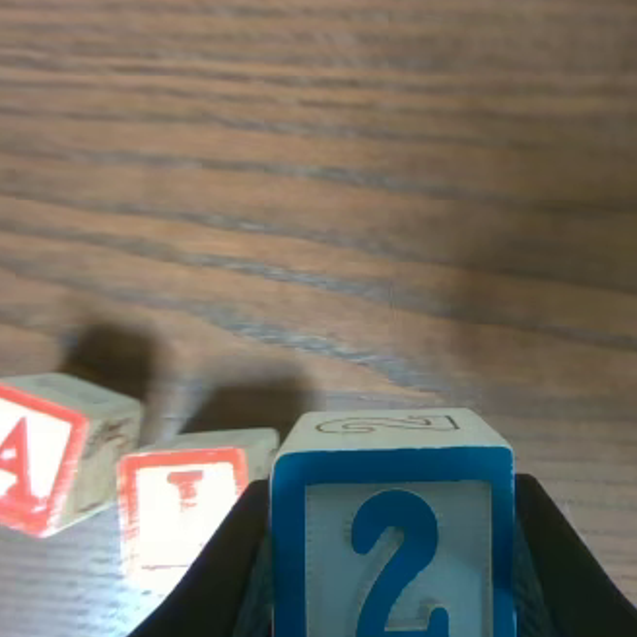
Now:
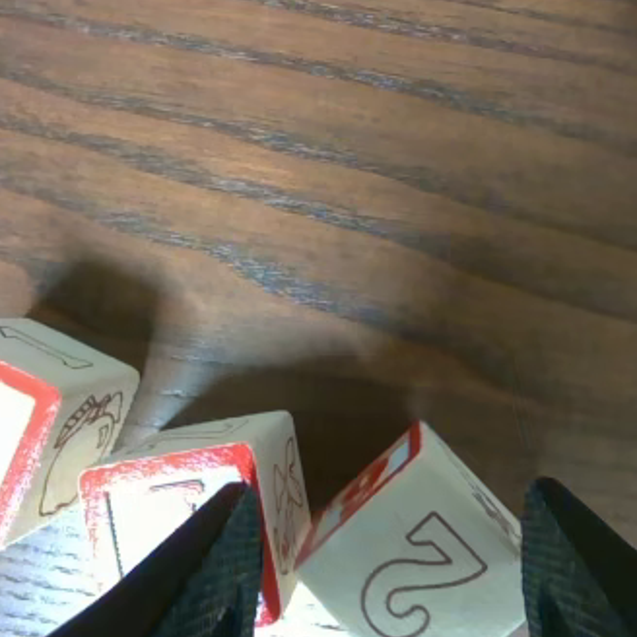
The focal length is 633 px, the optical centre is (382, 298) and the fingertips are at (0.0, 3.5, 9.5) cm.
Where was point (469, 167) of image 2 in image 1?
[368, 227]
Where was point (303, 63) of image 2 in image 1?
[241, 165]
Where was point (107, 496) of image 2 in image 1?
[137, 478]
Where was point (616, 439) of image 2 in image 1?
[499, 416]
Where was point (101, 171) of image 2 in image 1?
[103, 259]
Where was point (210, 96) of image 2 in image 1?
[176, 196]
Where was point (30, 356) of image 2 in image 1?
[63, 396]
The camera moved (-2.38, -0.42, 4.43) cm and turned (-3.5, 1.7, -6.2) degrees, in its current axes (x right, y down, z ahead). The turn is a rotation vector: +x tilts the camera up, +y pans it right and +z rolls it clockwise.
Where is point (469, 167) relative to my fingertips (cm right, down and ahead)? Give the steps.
Match in image 1: (368, 227)
Lens distortion: small
Corrected for the turn = (368, 227) rotated by (3.5, -1.7, 6.2) degrees = (359, 185)
Shift in x = 359 - 469 = -110 px
Pixels from centre = 359 - 382 = -23 px
Depth = (focal length · move right - pixels from centre · move ahead) / shift = (633 · (-2.38) - (-23) · 4.43) / (-110) = (-1506.54 - (-101.89)) / (-110) = -1404.65 / (-110) = 12.8 cm
Right of the camera = (x - centre x) · depth / focal length = (469 - 382) · 12.8 / 633 = 1.8 cm
Down from the camera = (y - centre y) · depth / focal length = (167 - 298) · 12.8 / 633 = -2.6 cm
Offset = (right, down, depth) - fingertips = (1.8, -2.6, 12.8) - (0.0, 3.5, 9.5) = (1.8, -6.1, 3.3) cm
Between the fingers? no
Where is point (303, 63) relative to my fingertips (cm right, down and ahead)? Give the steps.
Match in image 1: (241, 165)
Lens distortion: small
Corrected for the turn = (241, 165) rotated by (3.5, -1.7, 6.2) degrees = (237, 107)
Shift in x = 237 - 303 = -66 px
Pixels from centre = 237 - 382 = -145 px
Depth = (focal length · move right - pixels from centre · move ahead) / shift = (633 · (-2.38) - (-145) · 4.43) / (-66) = (-1506.54 - (-642.35)) / (-66) = -864.19 / (-66) = 13.1 cm
Right of the camera = (x - centre x) · depth / focal length = (303 - 382) · 13.1 / 633 = -1.6 cm
Down from the camera = (y - centre y) · depth / focal length = (63 - 298) · 13.1 / 633 = -4.9 cm
Offset = (right, down, depth) - fingertips = (-1.6, -4.9, 13.1) - (0.0, 3.5, 9.5) = (-1.6, -8.4, 3.6) cm
Between the fingers? no
